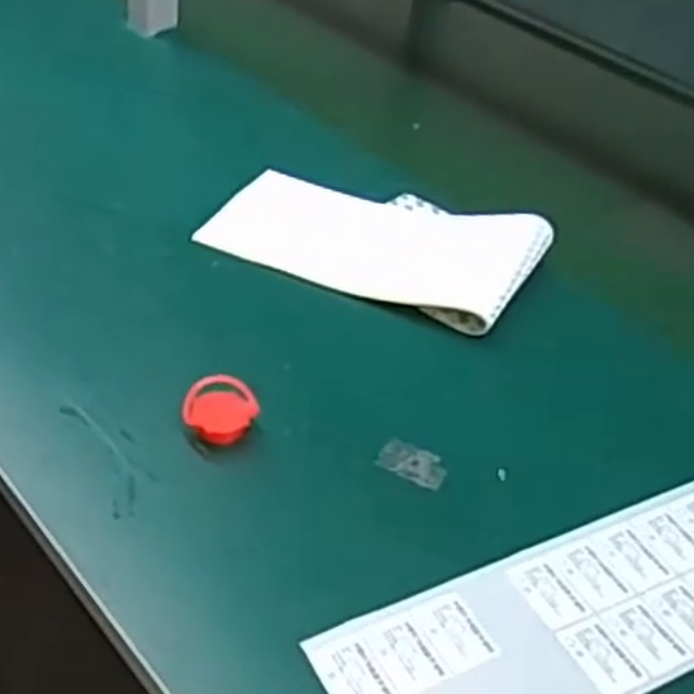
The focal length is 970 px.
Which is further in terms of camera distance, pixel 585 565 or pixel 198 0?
pixel 198 0

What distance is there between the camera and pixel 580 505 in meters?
0.565

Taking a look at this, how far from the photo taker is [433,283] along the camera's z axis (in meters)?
0.691

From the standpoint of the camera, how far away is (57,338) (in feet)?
2.084

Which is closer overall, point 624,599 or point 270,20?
point 624,599

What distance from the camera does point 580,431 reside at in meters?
0.613

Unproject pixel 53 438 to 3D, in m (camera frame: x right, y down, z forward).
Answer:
(-0.174, 0.054, 0.560)

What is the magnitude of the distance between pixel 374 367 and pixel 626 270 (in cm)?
19.5

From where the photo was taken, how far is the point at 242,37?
3.762ft

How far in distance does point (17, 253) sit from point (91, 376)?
13.1cm

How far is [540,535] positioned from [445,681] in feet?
0.371

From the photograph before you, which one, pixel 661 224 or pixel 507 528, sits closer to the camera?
pixel 507 528

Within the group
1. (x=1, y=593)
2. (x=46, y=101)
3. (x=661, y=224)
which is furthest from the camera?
(x=1, y=593)

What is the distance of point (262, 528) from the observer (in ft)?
1.728

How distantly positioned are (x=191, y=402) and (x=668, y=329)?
12.84 inches

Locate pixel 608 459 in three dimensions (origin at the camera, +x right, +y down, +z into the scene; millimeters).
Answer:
(156, 68, 599)

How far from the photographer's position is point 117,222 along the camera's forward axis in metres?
0.727

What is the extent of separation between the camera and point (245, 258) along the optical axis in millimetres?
711

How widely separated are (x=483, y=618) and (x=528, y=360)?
219 millimetres

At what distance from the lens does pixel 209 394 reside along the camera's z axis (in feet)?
1.895

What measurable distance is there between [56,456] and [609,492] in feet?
1.057

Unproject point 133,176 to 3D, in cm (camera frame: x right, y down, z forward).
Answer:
(-17.3, -13.8, 78.0)

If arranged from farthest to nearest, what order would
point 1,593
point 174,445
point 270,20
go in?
point 270,20
point 1,593
point 174,445
